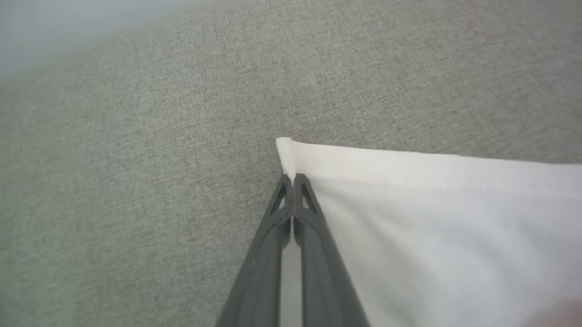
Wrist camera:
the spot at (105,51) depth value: 14.4 centimetres
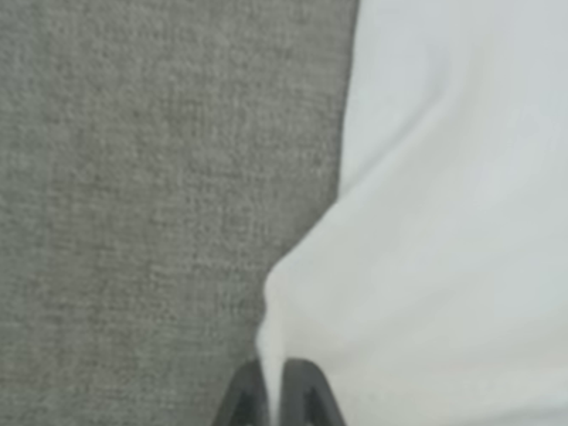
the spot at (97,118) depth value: 10.4 centimetres
